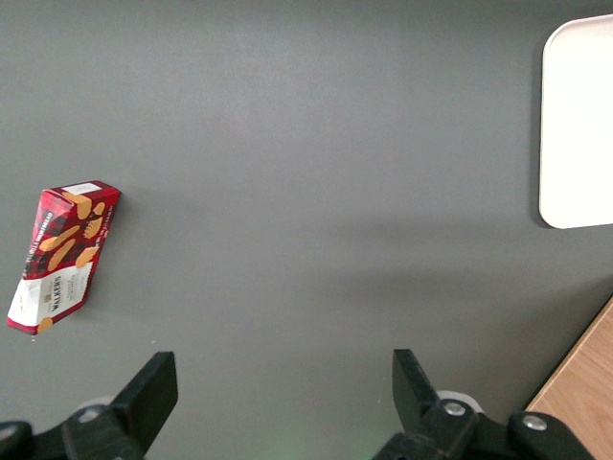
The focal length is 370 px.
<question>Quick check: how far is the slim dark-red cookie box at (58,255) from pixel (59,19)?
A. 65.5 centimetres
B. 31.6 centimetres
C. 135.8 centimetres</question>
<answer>B</answer>
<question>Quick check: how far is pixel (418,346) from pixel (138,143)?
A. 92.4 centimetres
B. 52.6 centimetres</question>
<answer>B</answer>
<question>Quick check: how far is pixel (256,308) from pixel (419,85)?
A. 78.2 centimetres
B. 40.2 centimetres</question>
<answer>B</answer>
